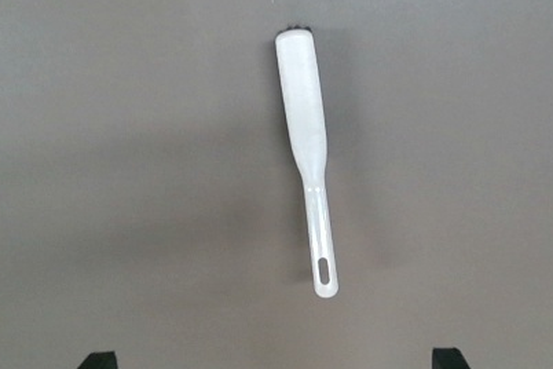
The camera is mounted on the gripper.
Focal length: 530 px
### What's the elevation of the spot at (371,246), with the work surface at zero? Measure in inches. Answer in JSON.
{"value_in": 0}

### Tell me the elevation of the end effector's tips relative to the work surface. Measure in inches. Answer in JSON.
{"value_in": 18}

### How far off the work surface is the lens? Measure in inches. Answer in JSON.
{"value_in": 24}

